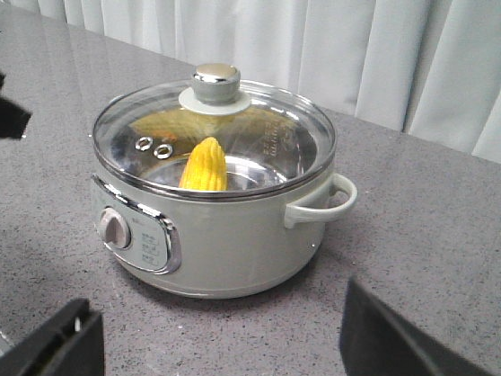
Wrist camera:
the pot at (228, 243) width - 23.7 cm
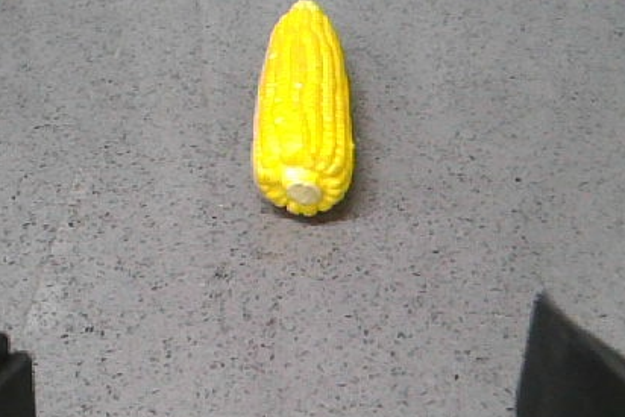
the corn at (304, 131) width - 4.8 cm
